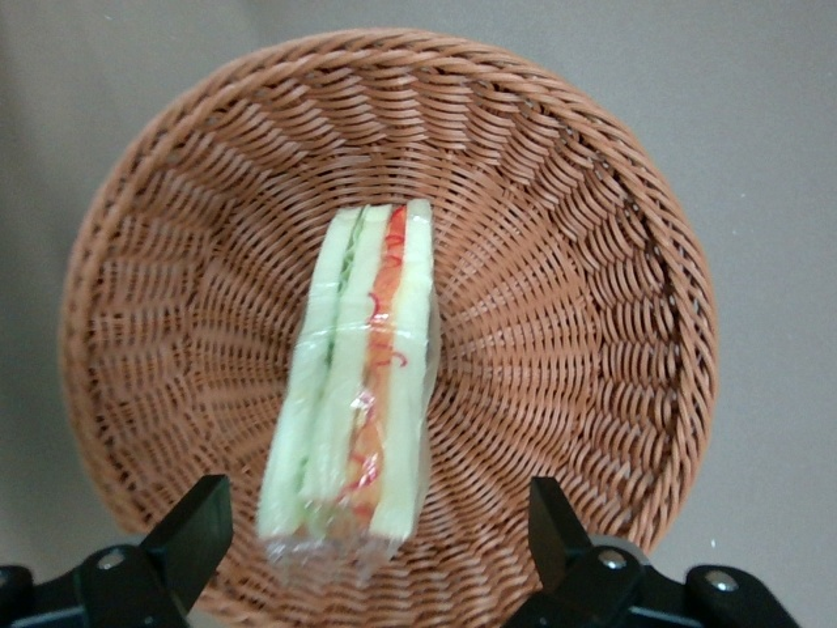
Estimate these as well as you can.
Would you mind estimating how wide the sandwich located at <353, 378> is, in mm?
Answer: Approx. 53 millimeters.
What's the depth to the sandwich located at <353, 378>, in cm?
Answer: Approx. 18 centimeters.
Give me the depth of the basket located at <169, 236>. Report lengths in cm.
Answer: Approx. 24 centimeters.
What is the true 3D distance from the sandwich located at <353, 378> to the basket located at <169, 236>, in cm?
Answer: Approx. 13 centimeters.
